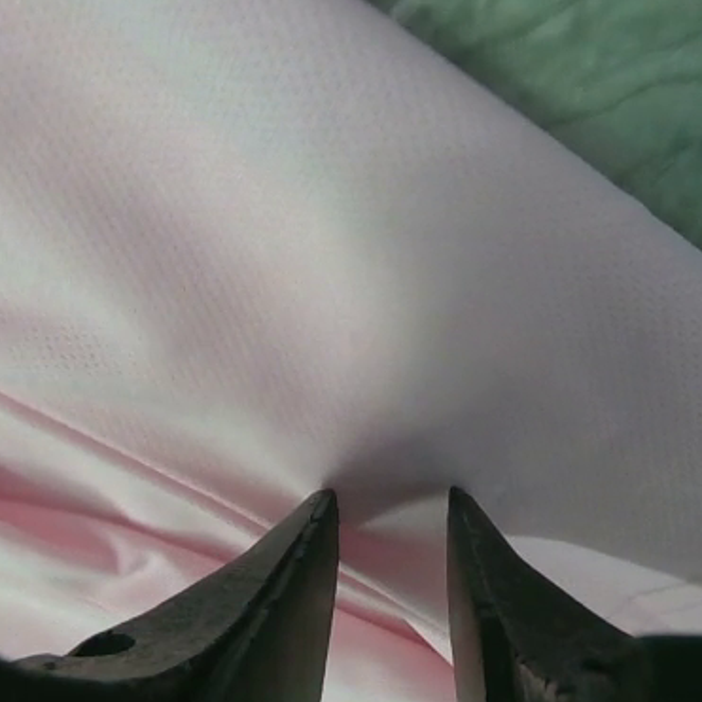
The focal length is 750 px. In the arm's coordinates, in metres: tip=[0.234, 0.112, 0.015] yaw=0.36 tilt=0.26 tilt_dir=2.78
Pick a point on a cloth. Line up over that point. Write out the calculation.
Cloth: at (171, 250)
Going straight down, the gripper lands at: (393, 496)
Offset right in the image ≈ -0.035 m
Offset up in the image ≈ 0.054 m
Image right, in the arm's axes = (cos(yaw), sin(yaw)) = (cos(0.36), sin(0.36)) = (0.936, 0.352)
Image up, in the arm's axes = (-sin(yaw), cos(yaw)) = (-0.352, 0.936)
Move = offset right × image right + offset up × image up = -0.035 × (0.936, 0.352) + 0.054 × (-0.352, 0.936) = (-0.052, 0.038) m
New position = tip + move = (0.234, 0.112) + (-0.052, 0.038) = (0.182, 0.150) m
Distance to move = √((-0.052)² + 0.038²) = 0.064 m
Lined up before moving (within 0.02 m)? 0.064 ≥ 0.02, so no
